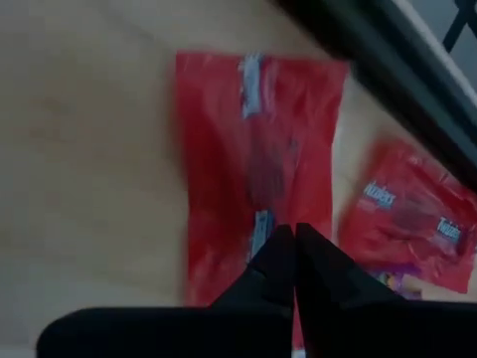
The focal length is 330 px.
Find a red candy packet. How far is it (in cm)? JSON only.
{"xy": [417, 222], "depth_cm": 15.7}
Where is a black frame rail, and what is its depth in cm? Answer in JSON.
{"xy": [365, 31], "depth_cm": 11.0}
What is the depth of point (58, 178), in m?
0.091
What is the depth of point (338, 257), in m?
0.079
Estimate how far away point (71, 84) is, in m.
0.088
